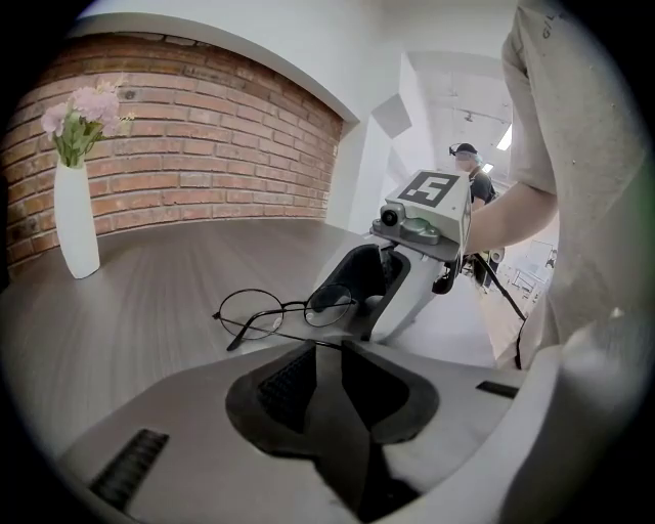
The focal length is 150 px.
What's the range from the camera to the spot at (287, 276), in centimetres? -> 24.3 cm.
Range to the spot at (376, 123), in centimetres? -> 80.1 cm.
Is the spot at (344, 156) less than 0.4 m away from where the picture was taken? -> No.
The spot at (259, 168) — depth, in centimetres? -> 60.9 cm.
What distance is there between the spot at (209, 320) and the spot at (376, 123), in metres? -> 1.280 m.
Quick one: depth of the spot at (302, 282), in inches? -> 9.2 in.
